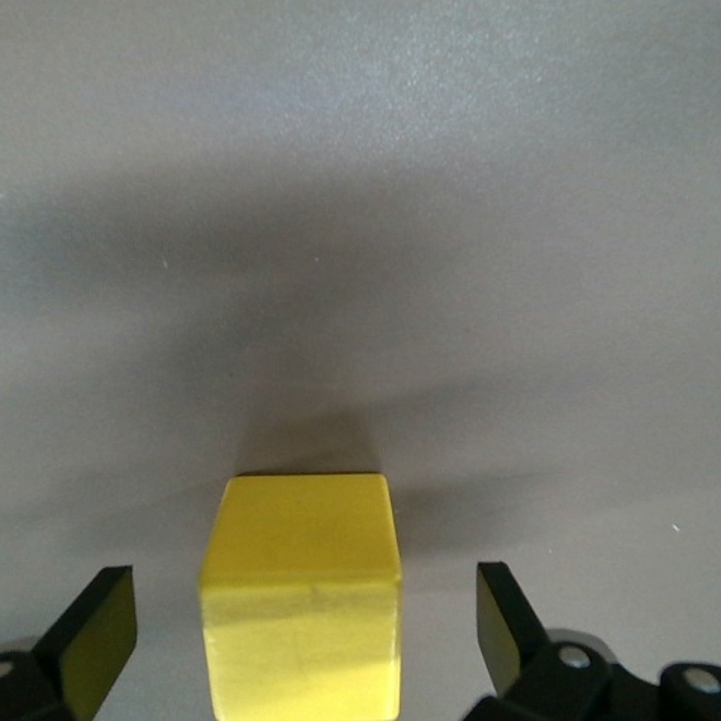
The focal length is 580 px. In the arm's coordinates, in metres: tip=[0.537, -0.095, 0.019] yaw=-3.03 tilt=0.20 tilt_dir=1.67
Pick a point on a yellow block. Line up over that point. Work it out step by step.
Yellow block: pixel (302, 594)
Going straight down, the gripper lands at: (306, 574)
Gap right in the image: about 0.000 m
Gap up in the image: about 0.012 m (measured parallel to the ground, though from here the point appears below the landing spot)
Image right, in the arm's axes = (cos(yaw), sin(yaw)) = (cos(-3.03), sin(-3.03)) = (-0.994, -0.111)
Image up, in the arm's axes = (-sin(yaw), cos(yaw)) = (0.111, -0.994)
Move = gap right * image right + gap up * image up = 0.000 * (-0.994, -0.111) + 0.012 * (0.111, -0.994) = (0.001, -0.012) m
Goal = tip + move = (0.537, -0.095) + (0.001, -0.012) = (0.538, -0.107) m
Length of the move = sqrt(0.001^2 + (-0.012)^2) = 0.012 m
Already lined up (within 0.02 m)? 0.012 < 0.02, so yes
